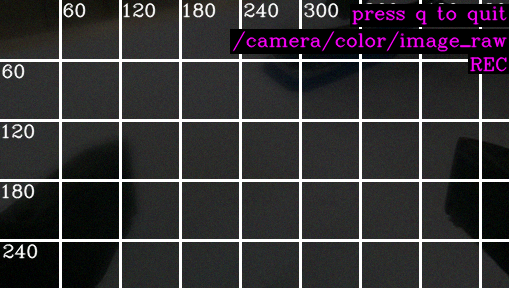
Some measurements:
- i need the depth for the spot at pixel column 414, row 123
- 249 millimetres
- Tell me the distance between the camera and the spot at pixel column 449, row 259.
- 167 millimetres
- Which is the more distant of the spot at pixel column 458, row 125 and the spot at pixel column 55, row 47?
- the spot at pixel column 55, row 47
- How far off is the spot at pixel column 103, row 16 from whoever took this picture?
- 1362 millimetres
